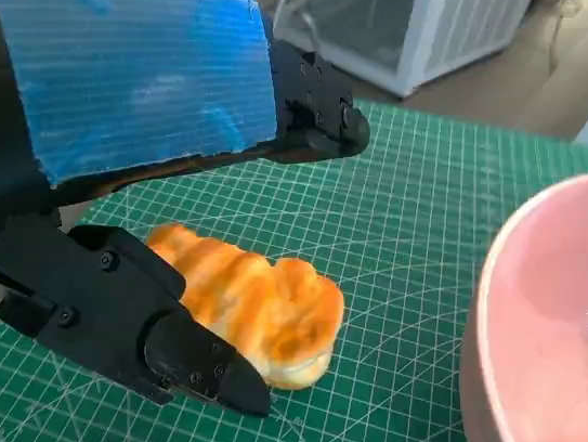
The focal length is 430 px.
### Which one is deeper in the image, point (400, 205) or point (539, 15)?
point (539, 15)

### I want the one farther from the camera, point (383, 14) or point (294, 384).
point (383, 14)

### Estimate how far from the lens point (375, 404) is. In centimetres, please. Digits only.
20.5

